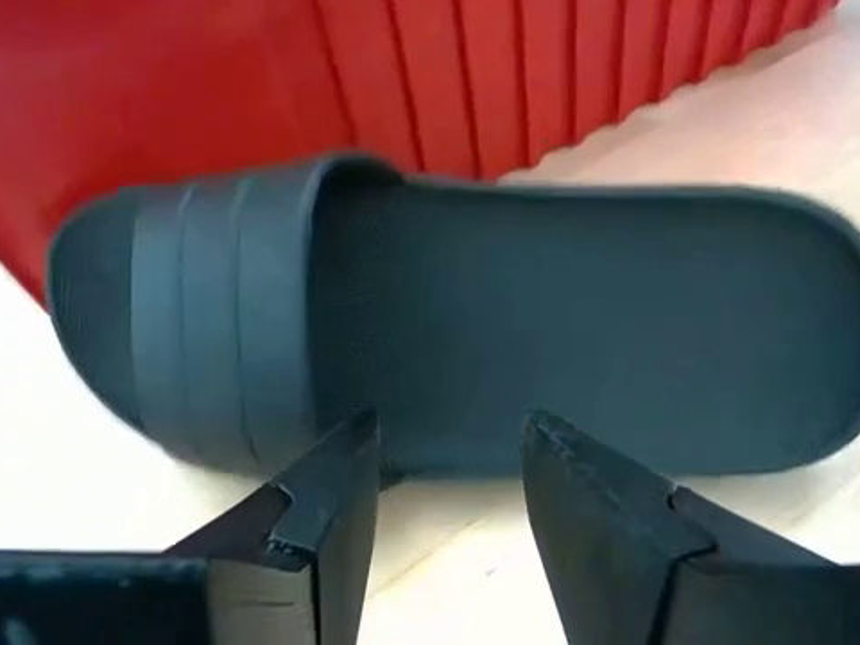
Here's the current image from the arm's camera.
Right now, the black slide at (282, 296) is 5.0 centimeters from the gripper tips.
